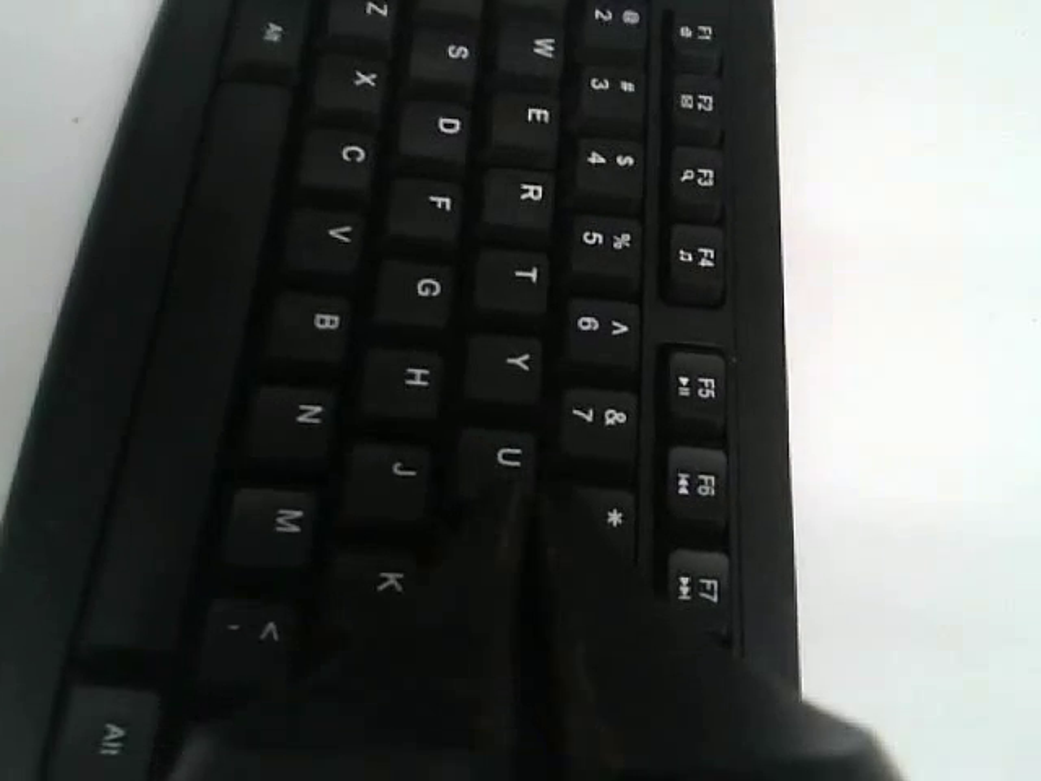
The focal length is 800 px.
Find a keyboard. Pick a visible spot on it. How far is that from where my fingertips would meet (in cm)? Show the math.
Where the fingertips would meet: pixel (529, 582), depth ≈ 12.0 cm
Keyboard: pixel (420, 256), depth ≈ 16.2 cm
Forward = object depth − fingertip depth = 16.2 − 12.0 = 4.2 cm
Right of the fingertips ≈ -2.2 cm
Down from the fingertips ≈ -5.4 cm
Total distance = √(forward² + right² + down²) = √(4.2² + (-2.2)² + (-5.4)²) = 7.2 cm
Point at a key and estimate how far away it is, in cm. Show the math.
Pixel: (269, 536)
Edge pixels: (228, 525), (312, 533)
Size in pixels = √((312 − 228)² + (533 − 525)²) = 84 px
Physical size ≈ 1.4 cm
Distance from the camera = focal length × physical size / size in pixels = 800 × 1.4 / 84 = 13.3 cm
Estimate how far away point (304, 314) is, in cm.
15.4
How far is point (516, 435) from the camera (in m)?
0.148
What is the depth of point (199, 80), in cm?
17.3
